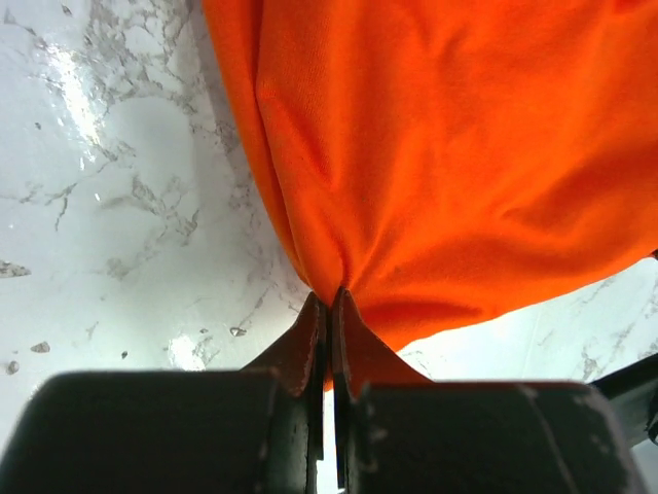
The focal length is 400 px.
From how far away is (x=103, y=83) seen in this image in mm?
112

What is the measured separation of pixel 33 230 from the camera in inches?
4.88

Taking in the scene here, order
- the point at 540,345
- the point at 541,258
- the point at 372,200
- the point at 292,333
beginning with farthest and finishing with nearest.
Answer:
the point at 540,345, the point at 541,258, the point at 372,200, the point at 292,333

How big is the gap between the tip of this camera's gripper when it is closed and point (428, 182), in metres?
0.058

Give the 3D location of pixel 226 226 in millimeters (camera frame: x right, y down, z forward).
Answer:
(-39, -8, 147)

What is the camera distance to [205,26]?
11.4 cm

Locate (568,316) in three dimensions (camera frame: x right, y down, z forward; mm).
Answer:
(154, 45, 263)

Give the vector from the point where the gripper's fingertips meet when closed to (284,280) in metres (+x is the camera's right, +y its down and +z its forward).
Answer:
(-0.019, -0.005, 0.018)

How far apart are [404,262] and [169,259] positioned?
3.57 inches

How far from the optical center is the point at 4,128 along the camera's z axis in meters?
0.109

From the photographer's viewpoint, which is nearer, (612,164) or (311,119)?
(311,119)

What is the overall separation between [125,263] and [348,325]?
0.281ft

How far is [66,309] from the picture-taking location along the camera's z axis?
0.140m

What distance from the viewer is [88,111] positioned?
0.114m

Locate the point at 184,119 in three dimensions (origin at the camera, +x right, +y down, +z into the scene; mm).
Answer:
(-47, -40, 124)

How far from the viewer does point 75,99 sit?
0.112 meters

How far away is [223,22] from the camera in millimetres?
113

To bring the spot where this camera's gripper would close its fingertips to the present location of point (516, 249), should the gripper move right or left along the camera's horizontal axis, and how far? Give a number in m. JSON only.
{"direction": "right", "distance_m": 0.083}

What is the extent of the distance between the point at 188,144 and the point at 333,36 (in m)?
0.057

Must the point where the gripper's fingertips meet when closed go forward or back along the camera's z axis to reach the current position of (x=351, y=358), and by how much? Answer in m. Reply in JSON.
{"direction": "back", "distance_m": 0.066}

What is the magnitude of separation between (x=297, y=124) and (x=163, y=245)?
6.3 centimetres

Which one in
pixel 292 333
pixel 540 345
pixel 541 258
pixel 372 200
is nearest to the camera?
pixel 292 333

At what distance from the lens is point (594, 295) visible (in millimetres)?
263

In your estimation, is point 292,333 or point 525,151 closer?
point 292,333

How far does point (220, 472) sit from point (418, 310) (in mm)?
152

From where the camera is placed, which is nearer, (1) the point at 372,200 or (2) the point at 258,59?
(2) the point at 258,59

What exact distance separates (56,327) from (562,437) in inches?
6.38
